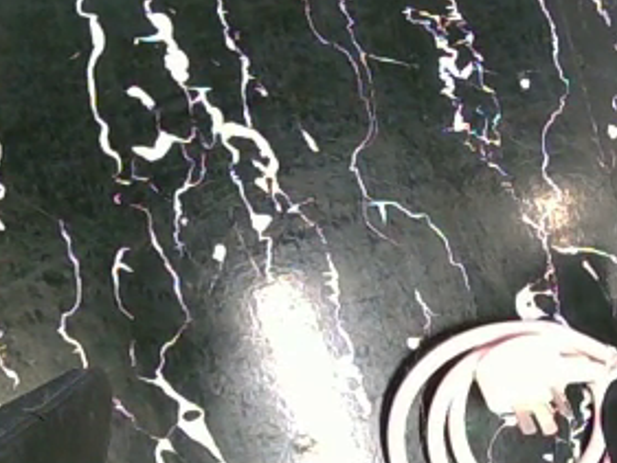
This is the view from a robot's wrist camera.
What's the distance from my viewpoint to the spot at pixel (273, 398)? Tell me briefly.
Estimated at 0.348 metres.

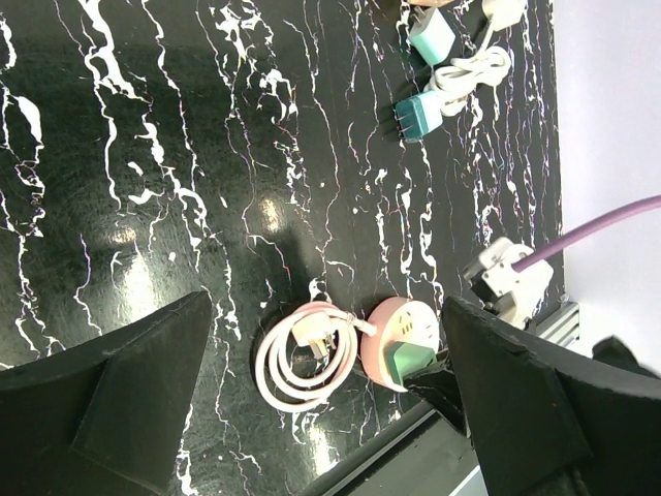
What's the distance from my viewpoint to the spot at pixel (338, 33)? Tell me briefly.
Estimated at 0.386 metres.

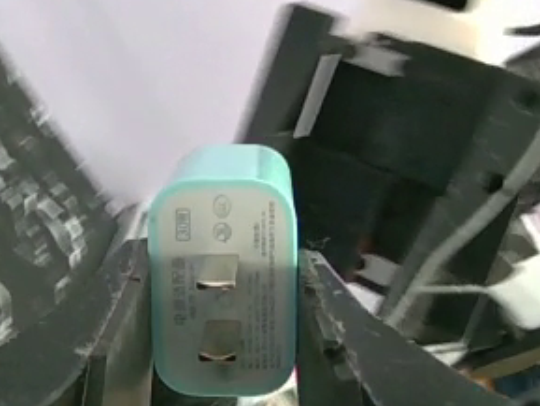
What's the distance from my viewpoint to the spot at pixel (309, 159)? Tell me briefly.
Estimated at 0.294 metres.

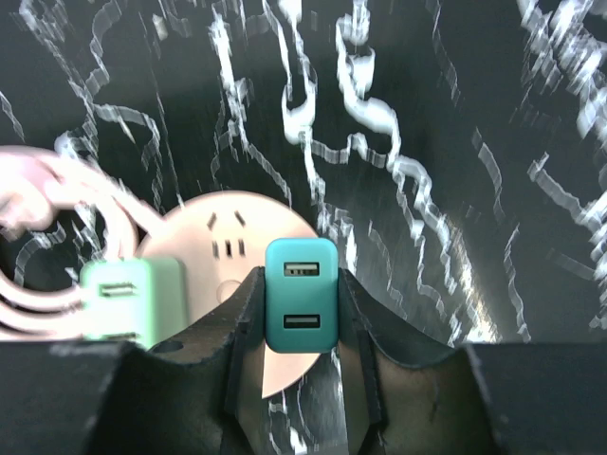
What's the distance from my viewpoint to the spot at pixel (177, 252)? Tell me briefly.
Estimated at 0.175 metres.

